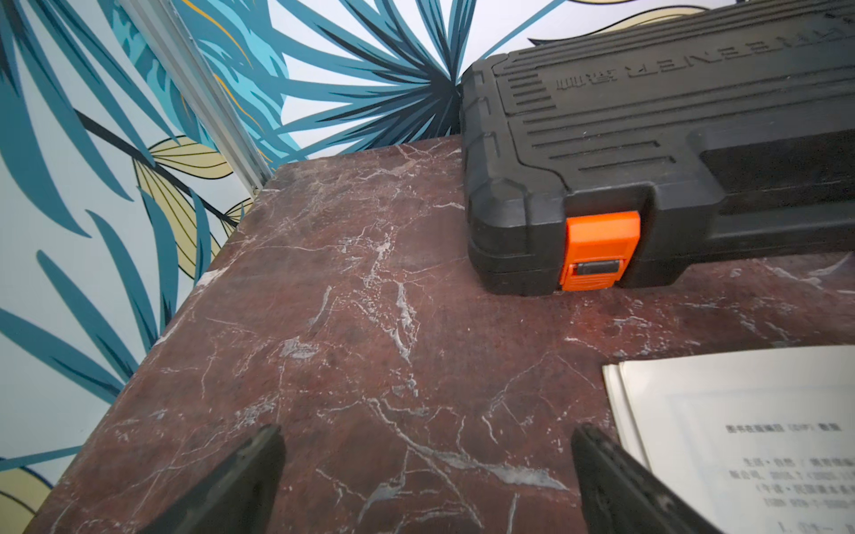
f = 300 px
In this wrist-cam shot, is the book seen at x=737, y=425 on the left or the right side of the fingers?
I'm going with right.

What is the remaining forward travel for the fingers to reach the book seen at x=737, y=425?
3.6 cm or so.

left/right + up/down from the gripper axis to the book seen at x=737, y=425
It's 15.5 cm right and 4.6 cm down in the gripper's frame.

